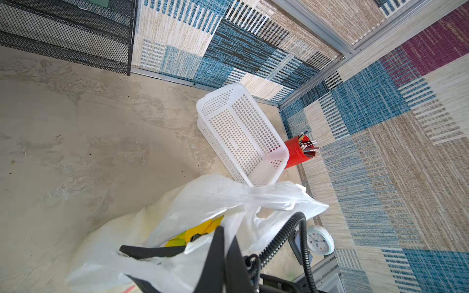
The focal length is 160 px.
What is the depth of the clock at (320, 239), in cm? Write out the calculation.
Actual size ≈ 11.7 cm
Edge pixels: (320, 225), (320, 254)
Size in pixels = 254 − 225 = 29 px
Depth = focal length × actual size ÷ size in pixels = 160 × 11.7 ÷ 29 = 64.6 cm
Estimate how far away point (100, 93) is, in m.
0.47
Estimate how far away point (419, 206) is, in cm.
54.0
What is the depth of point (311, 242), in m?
0.67
